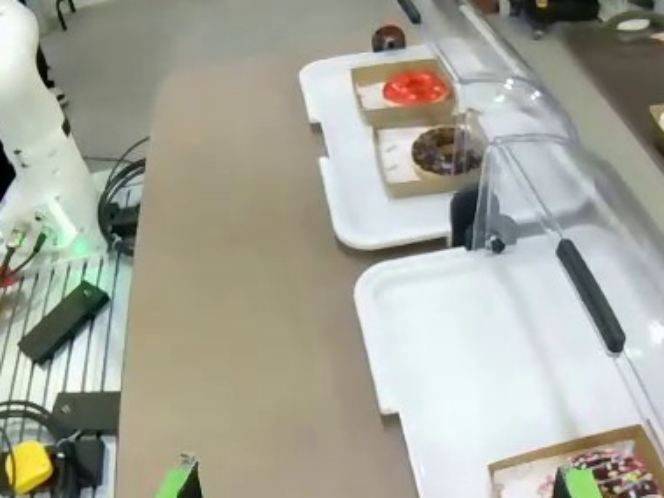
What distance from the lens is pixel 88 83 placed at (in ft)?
10.375

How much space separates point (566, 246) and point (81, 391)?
652mm

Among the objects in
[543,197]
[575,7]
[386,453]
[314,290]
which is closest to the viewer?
[543,197]

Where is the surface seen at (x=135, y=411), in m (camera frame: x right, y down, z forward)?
(-0.197, 0.159, 0.598)

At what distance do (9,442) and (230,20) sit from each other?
10.404 feet

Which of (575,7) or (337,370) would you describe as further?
(575,7)

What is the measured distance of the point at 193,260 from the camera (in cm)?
74.4

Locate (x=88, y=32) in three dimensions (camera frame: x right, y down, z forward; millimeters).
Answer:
(-1565, -1418, 3743)

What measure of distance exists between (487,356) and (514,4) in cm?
301.1

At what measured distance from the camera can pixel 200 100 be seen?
1021mm

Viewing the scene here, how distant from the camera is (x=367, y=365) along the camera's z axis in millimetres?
607

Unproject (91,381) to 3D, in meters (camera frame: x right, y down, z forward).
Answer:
(-0.330, 0.177, 0.813)

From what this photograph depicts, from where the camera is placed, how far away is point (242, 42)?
3.211m

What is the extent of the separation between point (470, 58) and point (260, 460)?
0.473m

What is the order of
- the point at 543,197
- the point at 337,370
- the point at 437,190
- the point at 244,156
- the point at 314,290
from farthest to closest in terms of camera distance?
the point at 244,156 > the point at 437,190 > the point at 314,290 > the point at 337,370 > the point at 543,197

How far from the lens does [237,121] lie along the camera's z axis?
95.6cm

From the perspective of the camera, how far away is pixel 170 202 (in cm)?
83.5

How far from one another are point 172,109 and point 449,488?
765 millimetres

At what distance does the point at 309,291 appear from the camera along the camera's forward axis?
0.685 metres

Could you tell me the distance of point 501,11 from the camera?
316.7 cm

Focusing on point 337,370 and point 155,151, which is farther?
point 155,151

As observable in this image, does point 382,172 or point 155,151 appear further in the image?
point 155,151

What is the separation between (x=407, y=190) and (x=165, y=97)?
20.25 inches
